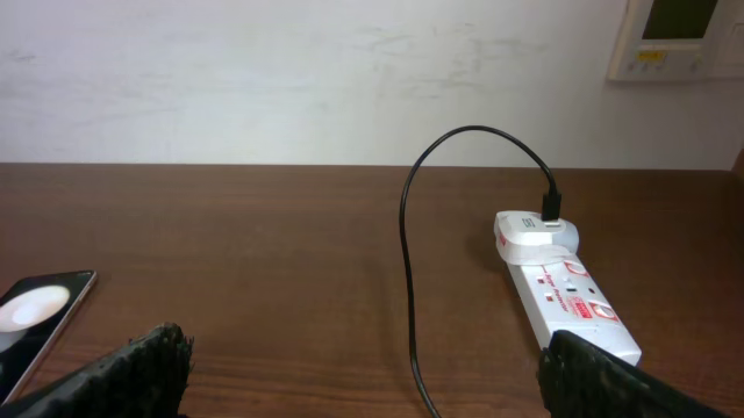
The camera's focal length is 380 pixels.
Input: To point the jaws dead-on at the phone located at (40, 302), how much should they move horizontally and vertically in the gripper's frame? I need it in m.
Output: Left: 0.304 m, down: 0.151 m.
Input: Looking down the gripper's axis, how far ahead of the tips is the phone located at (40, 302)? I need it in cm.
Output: 20.3 cm.
